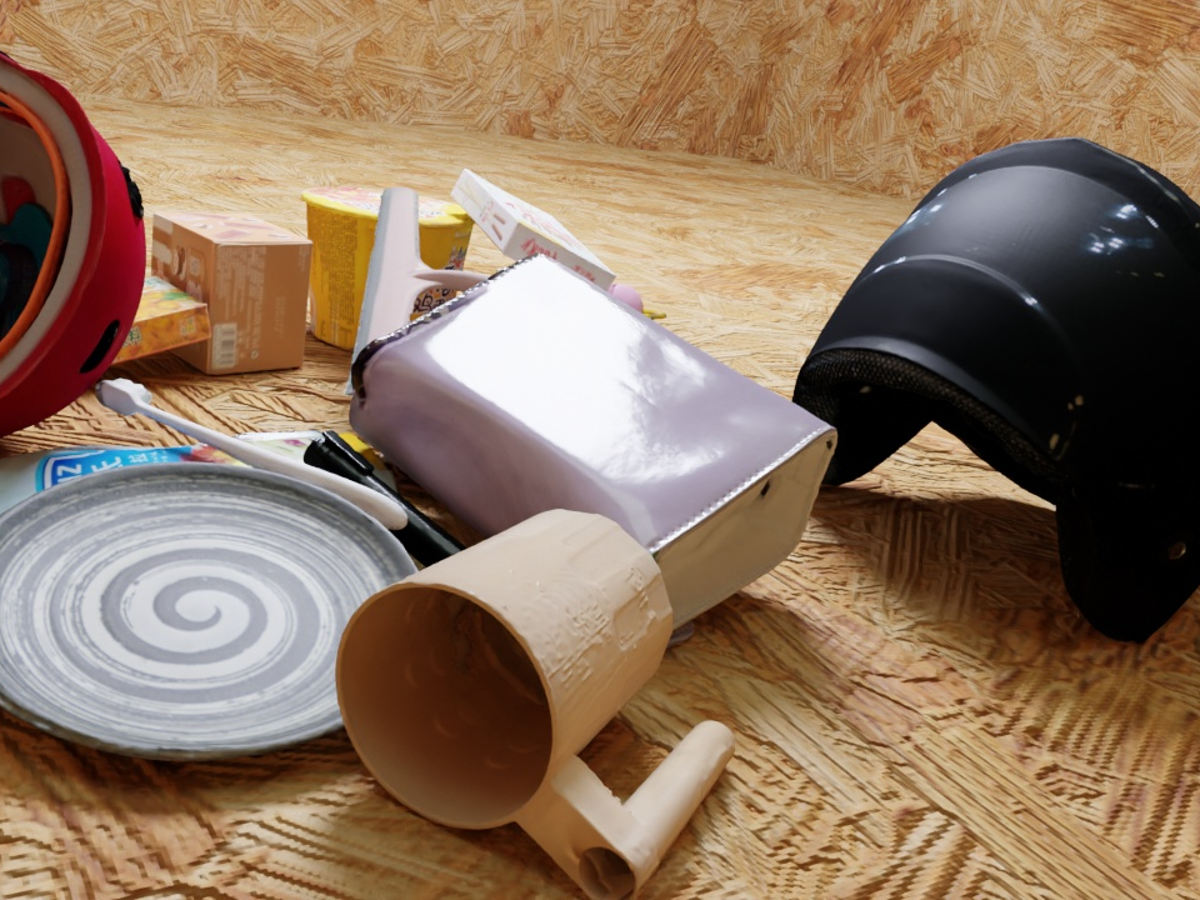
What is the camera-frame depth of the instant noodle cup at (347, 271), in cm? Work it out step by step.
Edge pixels: (306, 233), (472, 233)
Real size across the line of sight ≈ 13.1 cm
Size in pixels = 472 - 306 = 166 px
Focal length ≈ 1150 px
Depth = focal length · real size / size in pixels = 1150 · 13.1 / 166 = 90.8 cm
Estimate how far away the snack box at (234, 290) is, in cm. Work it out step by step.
Edge pixels: (230, 214), (230, 373)
Real size across the line of sight ≈ 11.3 cm
Size in pixels = 373 - 214 = 159 px
Depth = focal length · real size / size in pixels = 1150 · 11.3 / 159 = 81.7 cm
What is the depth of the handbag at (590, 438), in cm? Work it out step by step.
Edge pixels: (390, 333), (780, 563)
Real size across the line of sight ≈ 22.1 cm
Size in pixels = √((780 - 390)² + (563 - 333)²) = 453 px
Depth = focal length · real size / size in pixels = 1150 · 22.1 / 453 = 56.1 cm
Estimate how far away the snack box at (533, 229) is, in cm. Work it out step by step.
Edge pixels: (451, 191), (613, 282)
Real size across the line of sight ≈ 13.6 cm
Size in pixels = √((613 - 451)² + (282 - 191)²) = 186 px
Depth = focal length · real size / size in pixels = 1150 · 13.6 / 186 = 84.1 cm
